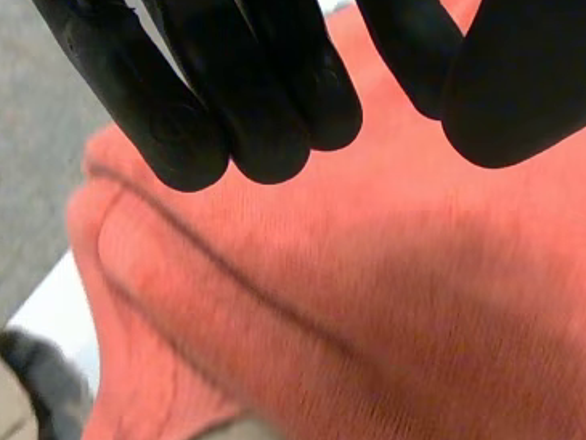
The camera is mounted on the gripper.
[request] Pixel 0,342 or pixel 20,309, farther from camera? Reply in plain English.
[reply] Pixel 20,309 is more distant.
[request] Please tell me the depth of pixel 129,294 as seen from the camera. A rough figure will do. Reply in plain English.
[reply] About 0.31m from the camera.
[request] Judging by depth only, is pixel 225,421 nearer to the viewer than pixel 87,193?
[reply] Yes
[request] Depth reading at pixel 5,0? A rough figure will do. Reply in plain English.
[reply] It's roughly 0.53m from the lens.
